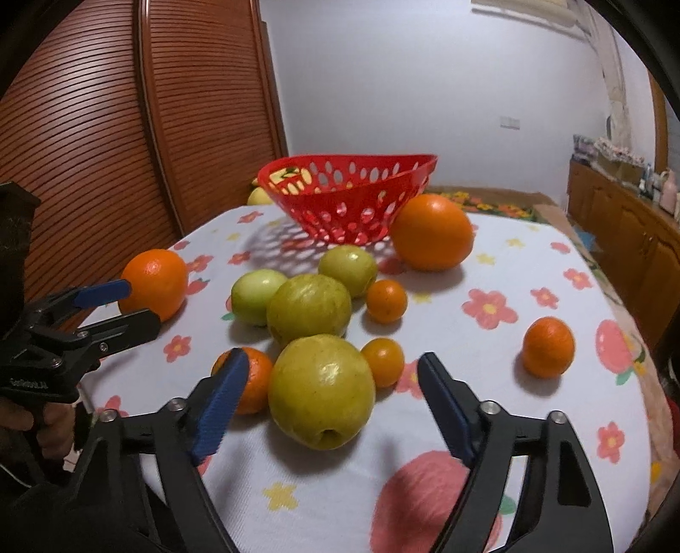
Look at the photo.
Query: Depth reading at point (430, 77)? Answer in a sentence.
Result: Point (430, 77) sits 144.2 centimeters from the camera.
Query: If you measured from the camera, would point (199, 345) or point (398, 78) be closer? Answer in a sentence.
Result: Depth-wise, of point (199, 345) and point (398, 78), the nearer is point (199, 345).
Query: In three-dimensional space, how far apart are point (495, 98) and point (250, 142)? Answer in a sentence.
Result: The direct distance between point (495, 98) and point (250, 142) works out to 180.5 centimeters.
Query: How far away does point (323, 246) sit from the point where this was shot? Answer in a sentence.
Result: The estimated depth of point (323, 246) from the camera is 34.6 centimeters.
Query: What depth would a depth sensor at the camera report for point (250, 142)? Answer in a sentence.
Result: Looking through the camera, point (250, 142) is about 107.3 centimeters away.
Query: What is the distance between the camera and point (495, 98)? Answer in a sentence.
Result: Relative to the camera, point (495, 98) sits at a depth of 132.8 centimeters.
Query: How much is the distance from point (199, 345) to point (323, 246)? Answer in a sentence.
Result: The actual distance between point (199, 345) and point (323, 246) is close to 20.1 centimeters.
